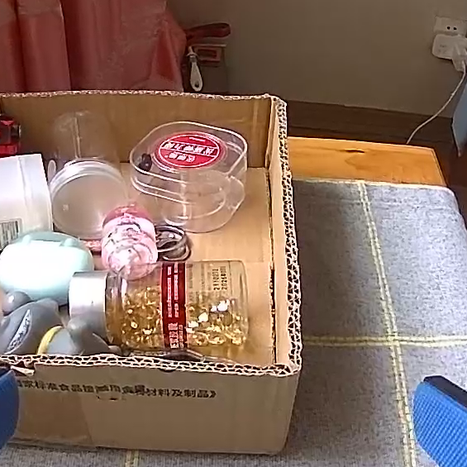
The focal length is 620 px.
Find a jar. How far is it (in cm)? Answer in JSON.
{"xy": [186, 303], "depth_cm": 31.4}
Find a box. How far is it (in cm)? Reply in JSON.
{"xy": [140, 400], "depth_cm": 26.9}
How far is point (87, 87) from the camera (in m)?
0.876
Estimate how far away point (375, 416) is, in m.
0.330
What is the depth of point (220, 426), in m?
0.284
